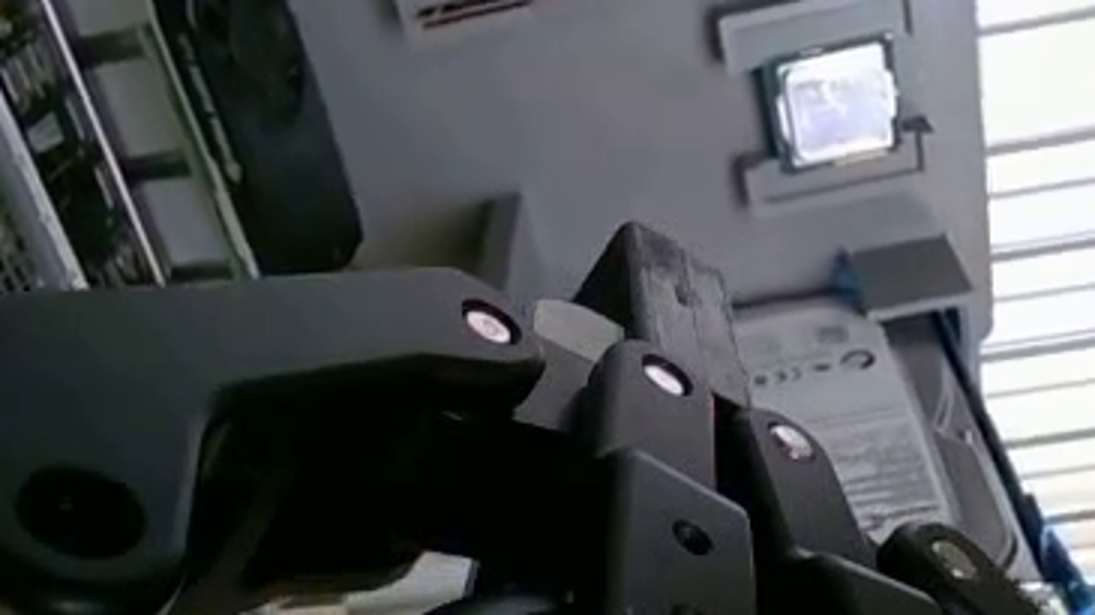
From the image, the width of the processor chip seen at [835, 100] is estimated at 3.4 centimetres.
